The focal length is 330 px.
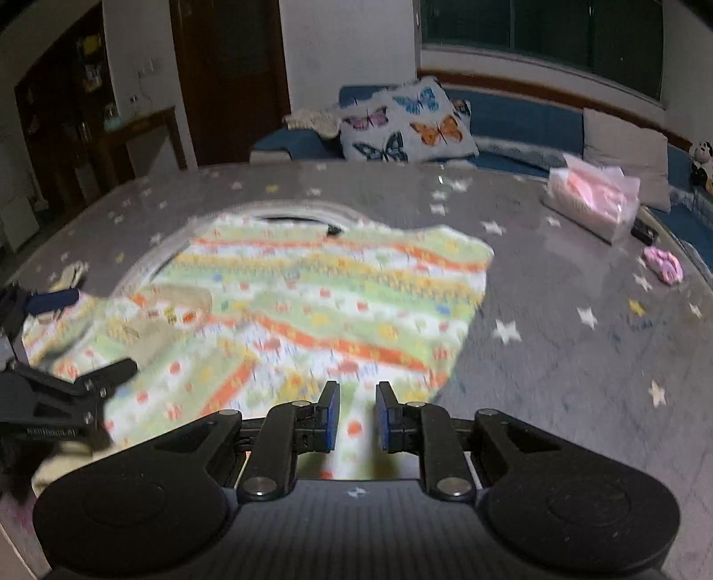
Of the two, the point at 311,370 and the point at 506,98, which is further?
the point at 506,98

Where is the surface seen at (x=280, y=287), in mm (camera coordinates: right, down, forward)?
(-68, -19, 291)

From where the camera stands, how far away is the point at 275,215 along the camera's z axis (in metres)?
0.407

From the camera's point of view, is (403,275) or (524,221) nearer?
(403,275)

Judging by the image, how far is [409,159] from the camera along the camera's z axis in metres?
1.345

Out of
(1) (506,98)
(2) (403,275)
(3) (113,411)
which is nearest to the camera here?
(3) (113,411)

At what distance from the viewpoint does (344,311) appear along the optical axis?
0.261m

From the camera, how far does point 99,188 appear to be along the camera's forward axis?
9.321 ft

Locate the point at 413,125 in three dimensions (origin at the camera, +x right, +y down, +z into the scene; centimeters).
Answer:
(26.1, -83.3, 133.4)

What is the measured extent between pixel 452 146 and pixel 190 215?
1.268 meters

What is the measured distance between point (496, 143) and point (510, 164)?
17.0cm

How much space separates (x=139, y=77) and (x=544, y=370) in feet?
9.978

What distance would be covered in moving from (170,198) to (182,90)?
6.921ft

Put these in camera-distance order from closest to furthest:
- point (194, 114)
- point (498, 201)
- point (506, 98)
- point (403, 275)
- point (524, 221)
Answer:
1. point (403, 275)
2. point (524, 221)
3. point (498, 201)
4. point (506, 98)
5. point (194, 114)

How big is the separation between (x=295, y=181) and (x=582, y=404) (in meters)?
0.482

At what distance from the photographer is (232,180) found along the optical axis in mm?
538

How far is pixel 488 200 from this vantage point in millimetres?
412

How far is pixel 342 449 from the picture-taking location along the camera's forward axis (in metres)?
0.171

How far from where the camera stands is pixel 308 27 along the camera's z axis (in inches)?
56.25

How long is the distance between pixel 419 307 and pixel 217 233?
0.276 metres

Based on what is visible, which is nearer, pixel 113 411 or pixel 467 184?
pixel 113 411

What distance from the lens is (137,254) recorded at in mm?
374

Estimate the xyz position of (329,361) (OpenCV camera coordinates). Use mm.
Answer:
(-18, 36, 223)
